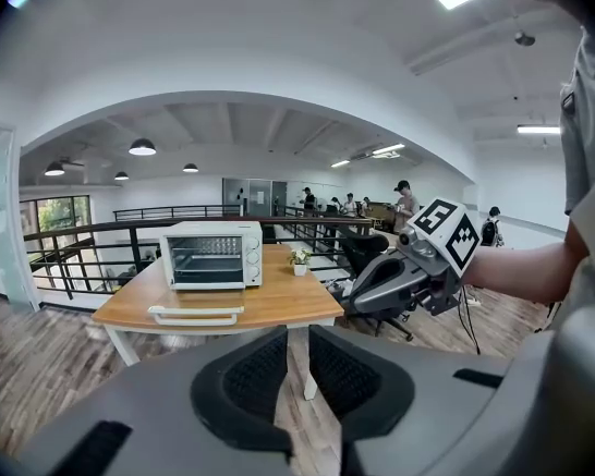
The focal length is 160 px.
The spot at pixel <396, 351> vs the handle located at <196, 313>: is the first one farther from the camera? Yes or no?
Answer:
no
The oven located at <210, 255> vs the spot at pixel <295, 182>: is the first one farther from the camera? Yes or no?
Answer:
no
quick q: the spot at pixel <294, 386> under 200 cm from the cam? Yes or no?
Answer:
yes
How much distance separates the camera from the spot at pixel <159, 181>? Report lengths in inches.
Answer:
About 188.0 in.
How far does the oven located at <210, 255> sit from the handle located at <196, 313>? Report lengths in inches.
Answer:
About 17.8 in, straight-line.
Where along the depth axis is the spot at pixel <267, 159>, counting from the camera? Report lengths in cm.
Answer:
Maybe 564.8 cm.
